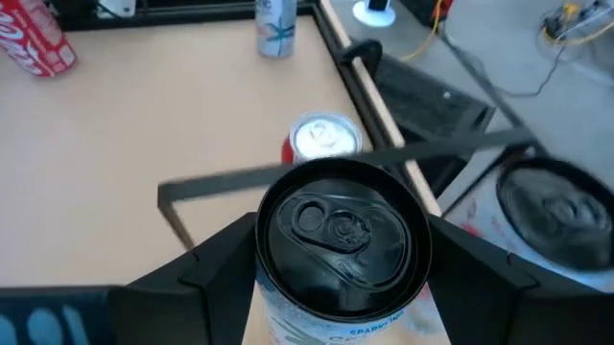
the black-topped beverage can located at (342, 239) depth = 9 centimetres.
